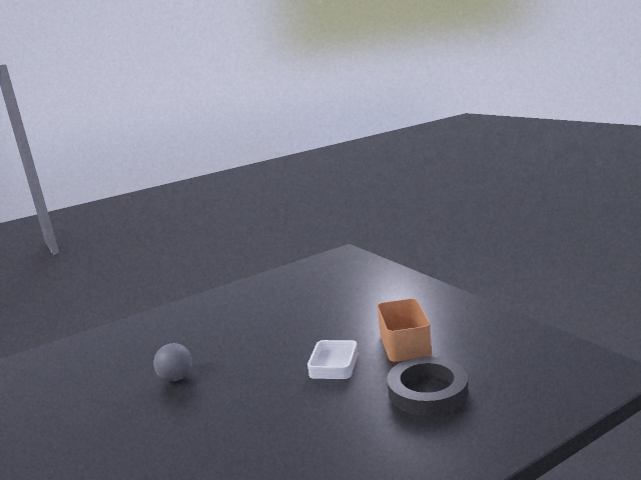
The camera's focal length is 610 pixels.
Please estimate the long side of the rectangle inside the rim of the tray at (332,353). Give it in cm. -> 7.6 centimeters
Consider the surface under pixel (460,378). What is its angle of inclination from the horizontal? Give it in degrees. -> 0 degrees
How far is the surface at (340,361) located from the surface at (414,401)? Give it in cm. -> 18.3 centimeters
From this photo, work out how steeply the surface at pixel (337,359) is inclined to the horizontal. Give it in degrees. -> 0 degrees
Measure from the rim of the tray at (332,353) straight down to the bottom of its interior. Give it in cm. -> 1.7 centimeters
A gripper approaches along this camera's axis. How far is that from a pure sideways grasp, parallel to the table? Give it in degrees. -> 19 degrees
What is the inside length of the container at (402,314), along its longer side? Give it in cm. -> 10.3 centimeters
